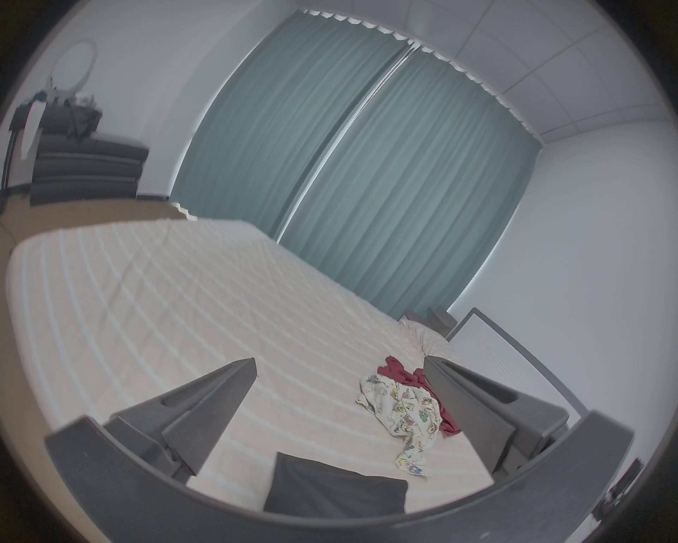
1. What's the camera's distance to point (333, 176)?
About 147.5 centimetres
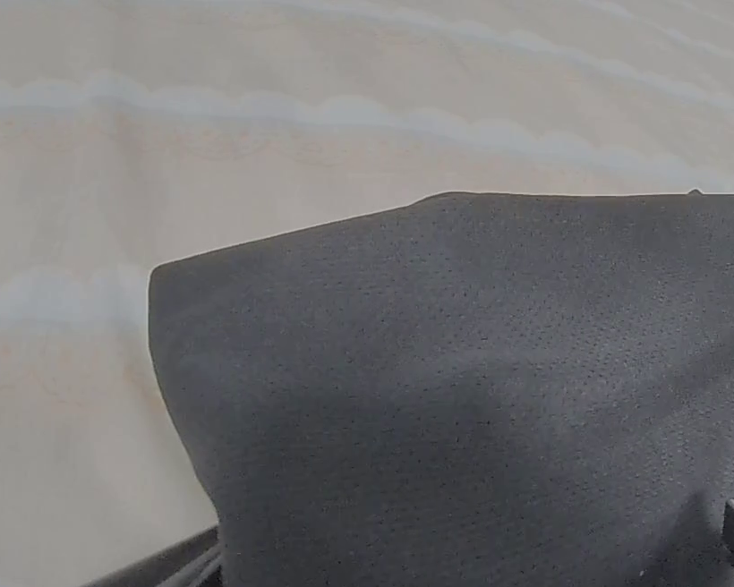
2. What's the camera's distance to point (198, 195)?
About 13.6 centimetres
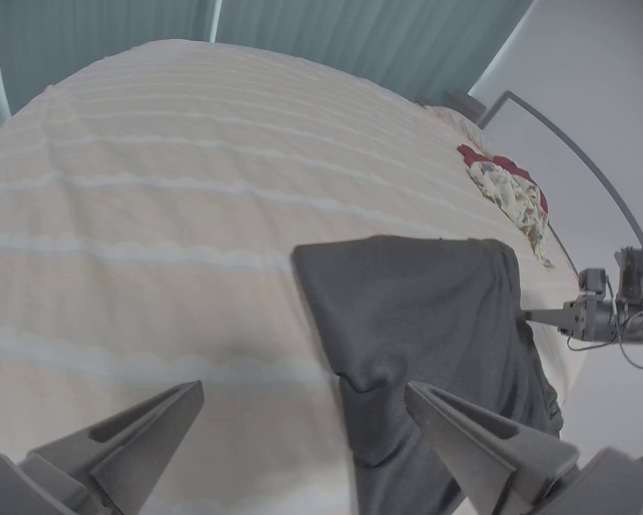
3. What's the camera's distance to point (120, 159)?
About 15.9 centimetres
